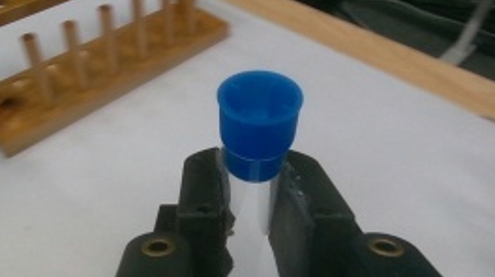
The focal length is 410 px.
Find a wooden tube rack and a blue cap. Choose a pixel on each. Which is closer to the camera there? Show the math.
Wooden tube rack: pixel (79, 60), depth ~ 29.9 cm
Blue cap: pixel (259, 122), depth ~ 6.4 cm
Compare the depths: 6.4 < 29.9
Answer: blue cap
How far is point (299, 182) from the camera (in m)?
0.080
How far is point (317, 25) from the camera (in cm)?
47.4
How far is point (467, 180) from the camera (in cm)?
29.1
